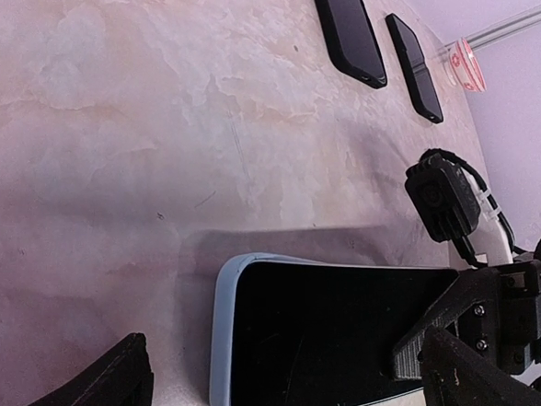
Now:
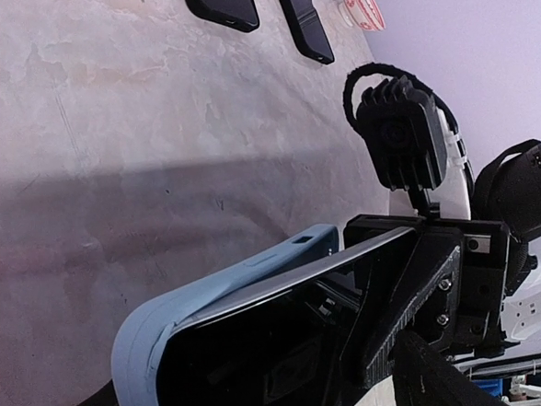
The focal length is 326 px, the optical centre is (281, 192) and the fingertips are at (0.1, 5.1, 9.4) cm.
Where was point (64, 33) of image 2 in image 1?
[237, 70]
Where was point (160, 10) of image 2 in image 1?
[310, 60]
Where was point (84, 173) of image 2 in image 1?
[252, 198]
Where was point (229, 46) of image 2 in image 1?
[363, 100]
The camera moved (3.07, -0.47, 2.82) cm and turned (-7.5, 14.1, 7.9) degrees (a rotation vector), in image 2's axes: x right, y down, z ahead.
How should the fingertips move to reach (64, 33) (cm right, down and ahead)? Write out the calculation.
In image 1: (237, 70)
Lens distortion: too large to triangulate
Depth ≈ 12.0 cm
Right of the camera ≈ -10.5 cm
Down from the camera ≈ -7.7 cm
From the fingertips = (right, down, depth) − fingertips = (-10.5, -7.7, 12.0) − (0.1, 5.1, 9.4) = (-10.6, -12.8, 2.6) cm
Is that point where the fingertips would close? no
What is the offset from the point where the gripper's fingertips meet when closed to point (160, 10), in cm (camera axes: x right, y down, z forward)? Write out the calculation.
In image 1: (310, 60)
Lens distortion: too large to triangulate
Depth ≈ 17.7 cm
Right of the camera ≈ -7.8 cm
Down from the camera ≈ -11.7 cm
From the fingertips = (right, down, depth) − fingertips = (-7.8, -11.7, 17.7) − (0.1, 5.1, 9.4) = (-7.9, -16.8, 8.3) cm
Is that point where the fingertips would close? no
